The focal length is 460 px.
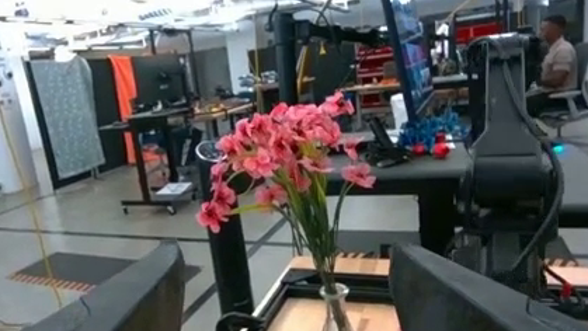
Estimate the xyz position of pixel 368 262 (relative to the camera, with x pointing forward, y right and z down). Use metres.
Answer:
(0.928, 0.147, 0.197)

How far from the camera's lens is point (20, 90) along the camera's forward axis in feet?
17.33

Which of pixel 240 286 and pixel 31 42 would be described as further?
pixel 31 42

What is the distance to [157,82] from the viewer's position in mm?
4281

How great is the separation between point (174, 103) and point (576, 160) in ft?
12.33

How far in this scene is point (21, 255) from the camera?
11.814 ft

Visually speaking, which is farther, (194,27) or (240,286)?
(194,27)

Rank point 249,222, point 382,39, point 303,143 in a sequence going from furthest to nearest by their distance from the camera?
1. point 249,222
2. point 382,39
3. point 303,143

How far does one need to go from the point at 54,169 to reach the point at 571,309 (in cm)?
583.0

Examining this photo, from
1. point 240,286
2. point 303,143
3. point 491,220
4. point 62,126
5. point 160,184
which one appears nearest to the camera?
point 303,143

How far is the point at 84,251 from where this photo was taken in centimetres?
357.1

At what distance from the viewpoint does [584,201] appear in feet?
3.27

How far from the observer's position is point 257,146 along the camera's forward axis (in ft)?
1.51

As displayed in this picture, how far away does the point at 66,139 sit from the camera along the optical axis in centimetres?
551.9

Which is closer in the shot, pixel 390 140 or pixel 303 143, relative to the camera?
pixel 303 143

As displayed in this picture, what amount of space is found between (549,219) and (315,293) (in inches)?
18.08

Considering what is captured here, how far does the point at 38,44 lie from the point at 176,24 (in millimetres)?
1733

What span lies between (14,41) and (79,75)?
0.81 meters

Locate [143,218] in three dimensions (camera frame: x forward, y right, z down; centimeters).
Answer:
(428.1, -146.1, 51.1)

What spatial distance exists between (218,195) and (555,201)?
12.93 inches

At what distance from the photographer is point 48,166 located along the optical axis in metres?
5.41

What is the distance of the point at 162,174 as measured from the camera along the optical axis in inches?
198.01

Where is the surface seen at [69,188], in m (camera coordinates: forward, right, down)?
(5.663, -2.935, 0.301)
